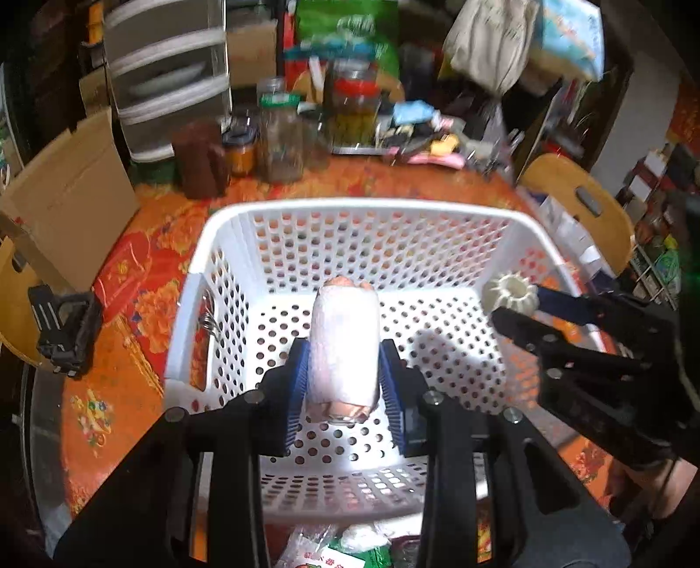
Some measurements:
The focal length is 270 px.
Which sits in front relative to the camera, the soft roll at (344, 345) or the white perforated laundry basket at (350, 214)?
The soft roll is closer to the camera.
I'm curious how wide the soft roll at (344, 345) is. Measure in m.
Around 0.030 m, I'd say.
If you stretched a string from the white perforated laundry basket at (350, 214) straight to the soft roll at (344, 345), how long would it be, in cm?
I get 13.3 cm.
